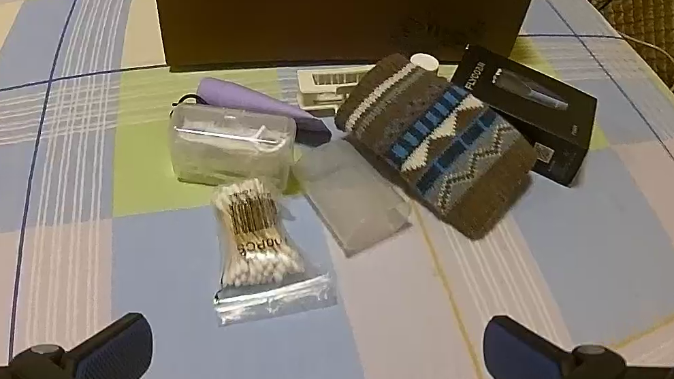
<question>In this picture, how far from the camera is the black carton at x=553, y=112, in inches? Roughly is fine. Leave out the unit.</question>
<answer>15</answer>
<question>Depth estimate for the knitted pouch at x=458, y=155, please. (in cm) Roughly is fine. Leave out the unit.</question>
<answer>35</answer>
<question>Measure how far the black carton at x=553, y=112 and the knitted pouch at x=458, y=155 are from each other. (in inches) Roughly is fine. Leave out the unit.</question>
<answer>4</answer>
